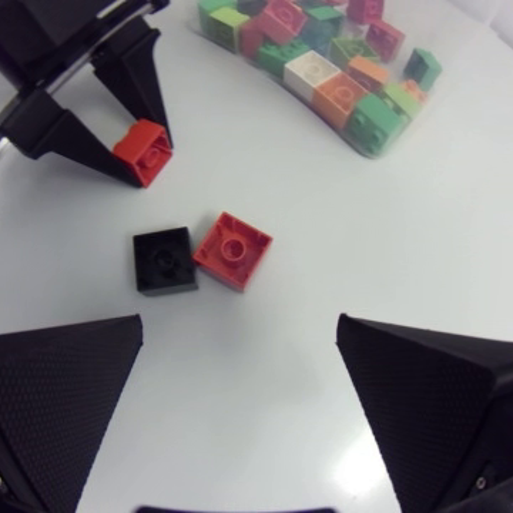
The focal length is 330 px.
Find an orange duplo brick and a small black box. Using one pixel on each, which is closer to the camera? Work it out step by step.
Orange duplo brick: pixel (339, 91), depth: about 19.3 cm
Small black box: pixel (163, 255), depth: about 17.3 cm
Comparison: 17.3 < 19.3
Closer to the camera: small black box
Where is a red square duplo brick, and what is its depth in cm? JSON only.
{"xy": [230, 254], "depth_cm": 17.8}
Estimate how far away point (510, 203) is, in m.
0.210
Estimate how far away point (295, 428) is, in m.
0.158
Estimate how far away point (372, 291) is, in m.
0.186
